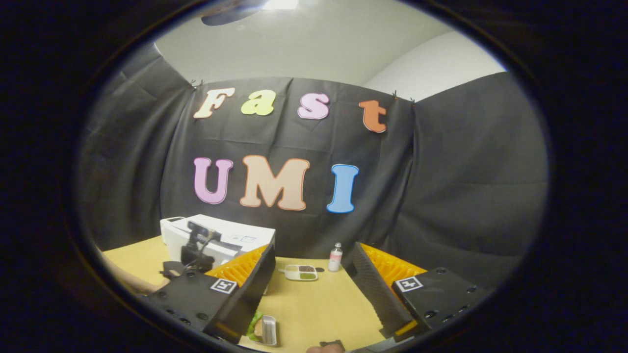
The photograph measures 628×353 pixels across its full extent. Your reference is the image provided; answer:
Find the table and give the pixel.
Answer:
(319,304)

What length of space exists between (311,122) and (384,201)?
2.326ft

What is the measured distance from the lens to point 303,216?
0.838m

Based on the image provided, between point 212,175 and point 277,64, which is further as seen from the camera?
point 277,64

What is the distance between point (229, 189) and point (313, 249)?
63.0cm

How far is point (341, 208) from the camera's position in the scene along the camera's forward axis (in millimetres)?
868

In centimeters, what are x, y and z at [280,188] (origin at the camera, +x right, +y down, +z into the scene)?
(-19.3, 5.3, 82.9)

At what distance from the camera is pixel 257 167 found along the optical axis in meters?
0.821

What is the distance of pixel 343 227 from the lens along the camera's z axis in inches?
34.29

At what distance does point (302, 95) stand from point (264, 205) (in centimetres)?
82.0

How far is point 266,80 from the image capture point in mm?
894

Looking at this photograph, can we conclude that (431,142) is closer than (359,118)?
Yes

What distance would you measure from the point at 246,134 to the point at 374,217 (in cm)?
96.5

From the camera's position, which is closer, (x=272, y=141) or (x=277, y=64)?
(x=272, y=141)

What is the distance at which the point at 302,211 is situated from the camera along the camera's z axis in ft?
2.753

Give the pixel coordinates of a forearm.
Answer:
(130, 282)

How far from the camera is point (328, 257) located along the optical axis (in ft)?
2.783

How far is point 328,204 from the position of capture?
0.863m

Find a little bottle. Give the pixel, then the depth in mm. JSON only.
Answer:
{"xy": [335, 256], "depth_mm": 696}

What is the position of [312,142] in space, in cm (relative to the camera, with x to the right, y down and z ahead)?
(-2.3, -24.2, 87.7)

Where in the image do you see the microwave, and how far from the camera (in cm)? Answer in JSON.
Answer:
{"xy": [230, 238], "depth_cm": 48.1}
